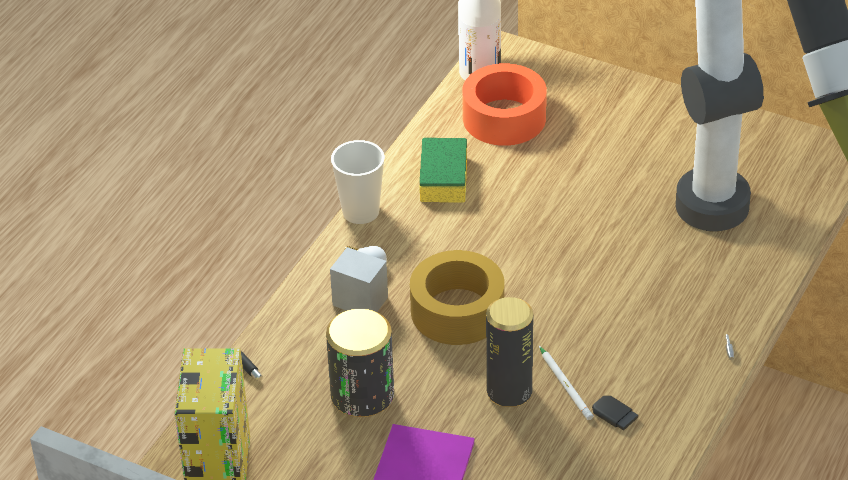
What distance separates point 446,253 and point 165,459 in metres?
0.429

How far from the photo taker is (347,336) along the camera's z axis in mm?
2628

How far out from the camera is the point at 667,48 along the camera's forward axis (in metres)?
3.248

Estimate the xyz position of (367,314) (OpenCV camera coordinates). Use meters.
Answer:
(-0.064, 0.085, 2.653)

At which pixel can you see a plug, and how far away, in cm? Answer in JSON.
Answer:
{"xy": [614, 412], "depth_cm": 267.0}

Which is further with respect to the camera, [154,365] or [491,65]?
[154,365]

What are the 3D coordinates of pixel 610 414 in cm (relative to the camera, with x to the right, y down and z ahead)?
(21.3, 20.0, 266.8)

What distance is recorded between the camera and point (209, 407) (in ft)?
8.216

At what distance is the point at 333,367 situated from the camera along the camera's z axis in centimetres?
264.7

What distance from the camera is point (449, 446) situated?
8.665ft

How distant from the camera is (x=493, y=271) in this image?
109.76 inches

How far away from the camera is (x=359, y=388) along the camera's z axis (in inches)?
104.28

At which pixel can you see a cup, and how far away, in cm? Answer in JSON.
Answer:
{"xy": [359, 179], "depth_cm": 286.1}

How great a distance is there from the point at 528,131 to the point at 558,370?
0.420 meters

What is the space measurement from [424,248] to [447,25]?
1.360 m

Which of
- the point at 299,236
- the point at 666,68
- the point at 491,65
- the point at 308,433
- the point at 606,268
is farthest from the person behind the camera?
the point at 299,236

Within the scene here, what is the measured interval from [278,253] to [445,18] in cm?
66.6

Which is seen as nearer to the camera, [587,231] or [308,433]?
[308,433]

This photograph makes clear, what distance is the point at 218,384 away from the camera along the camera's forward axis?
2529mm
